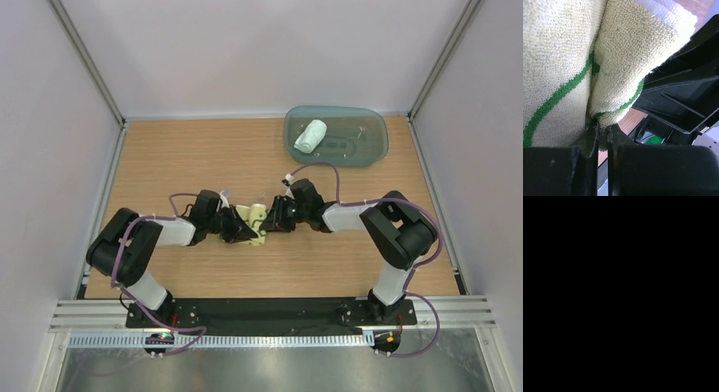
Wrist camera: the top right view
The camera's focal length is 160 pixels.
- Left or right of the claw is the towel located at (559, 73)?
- Looks like left.
